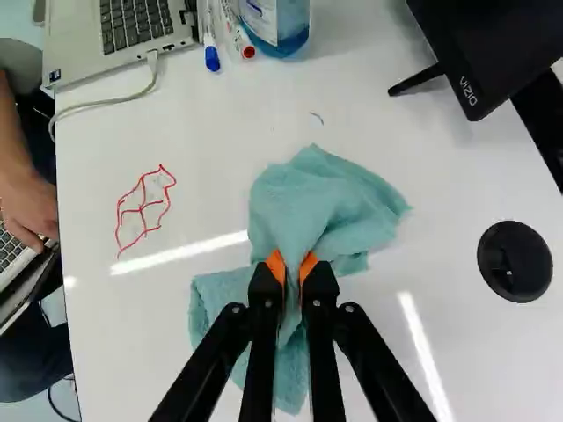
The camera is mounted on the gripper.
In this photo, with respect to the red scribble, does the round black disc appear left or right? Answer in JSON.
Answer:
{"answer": "right"}
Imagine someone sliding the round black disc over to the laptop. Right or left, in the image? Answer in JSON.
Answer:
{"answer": "left"}
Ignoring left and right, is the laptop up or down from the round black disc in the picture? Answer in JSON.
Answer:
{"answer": "up"}
